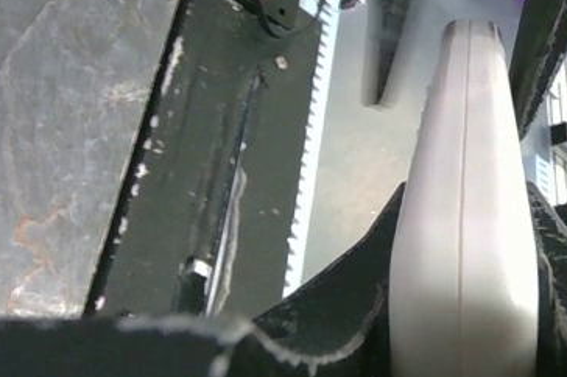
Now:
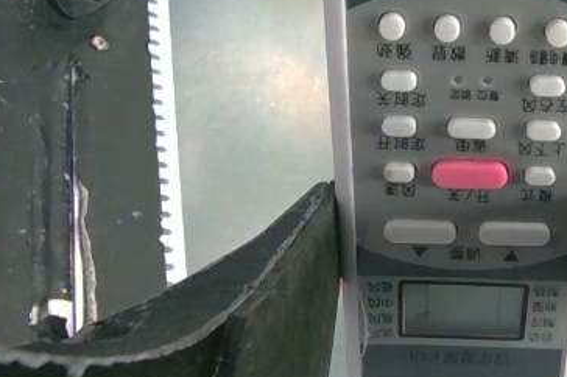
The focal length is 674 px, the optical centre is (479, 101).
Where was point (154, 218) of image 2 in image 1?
[287, 221]
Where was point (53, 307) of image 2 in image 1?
[197, 266]
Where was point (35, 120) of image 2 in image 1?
[221, 108]
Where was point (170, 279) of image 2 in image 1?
[287, 278]
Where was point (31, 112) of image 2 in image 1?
[220, 101]
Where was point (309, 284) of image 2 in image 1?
on the gripper
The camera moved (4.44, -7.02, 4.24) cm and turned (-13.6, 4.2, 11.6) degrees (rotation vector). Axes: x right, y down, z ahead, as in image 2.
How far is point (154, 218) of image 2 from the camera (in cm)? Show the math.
In image 1: (287, 221)
Lens distortion: small
Corrected for the turn = (287, 221) rotated by (13.6, -4.2, -11.6) degrees = (249, 103)
Disparity in y = 103 - 218 = -115 px
Pixels from centre = 103 - 101 = 2 px
Depth = (focal length * move down - pixels from centre * move ahead) / disparity = (674 * (-7.02) - 2 * 4.24) / (-115) = (-4731.48 - 8.48) / (-115) = -4739.96 / (-115) = 41.2 cm
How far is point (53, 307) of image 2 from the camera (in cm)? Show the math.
In image 1: (197, 266)
Lens distortion: small
Corrected for the turn = (197, 266) rotated by (13.6, -4.2, -11.6) degrees = (173, 164)
Disparity in y = 164 - 307 = -143 px
Pixels from centre = 164 - 101 = 63 px
Depth = (focal length * move down - pixels from centre * move ahead) / disparity = (674 * (-7.02) - 63 * 4.24) / (-143) = (-4731.48 - 267.12) / (-143) = -4998.6 / (-143) = 35.0 cm
